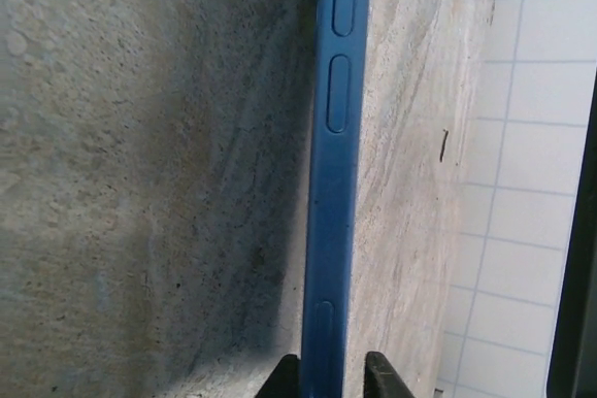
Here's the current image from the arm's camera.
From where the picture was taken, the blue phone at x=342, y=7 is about 2.8 inches away.
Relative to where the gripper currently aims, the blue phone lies 0.0 inches right and 3.0 inches up.
